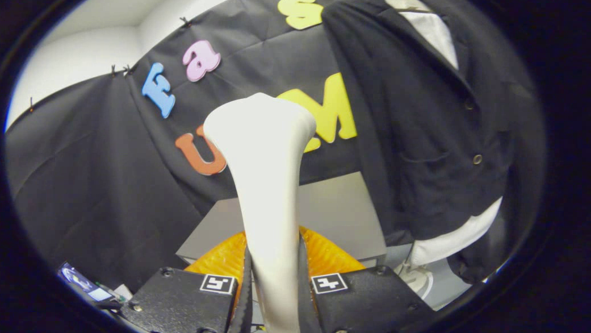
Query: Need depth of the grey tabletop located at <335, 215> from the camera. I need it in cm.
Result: 42.4 centimetres
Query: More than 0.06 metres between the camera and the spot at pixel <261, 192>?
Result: yes
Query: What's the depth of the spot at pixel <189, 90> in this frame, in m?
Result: 0.717 metres
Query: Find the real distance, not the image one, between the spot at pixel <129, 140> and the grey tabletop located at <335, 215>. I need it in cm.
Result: 109.9 centimetres
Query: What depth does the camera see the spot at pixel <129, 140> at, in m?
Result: 0.696 metres
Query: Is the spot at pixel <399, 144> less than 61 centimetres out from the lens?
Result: yes
